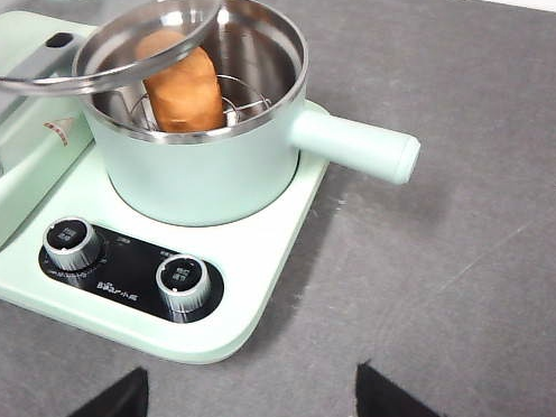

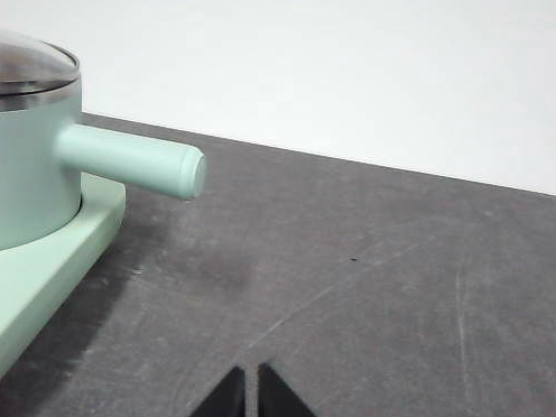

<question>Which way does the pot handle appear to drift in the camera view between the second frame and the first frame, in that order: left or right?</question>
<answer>right</answer>
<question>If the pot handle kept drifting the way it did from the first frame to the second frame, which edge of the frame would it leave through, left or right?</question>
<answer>left</answer>
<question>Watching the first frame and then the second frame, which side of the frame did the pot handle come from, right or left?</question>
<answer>right</answer>
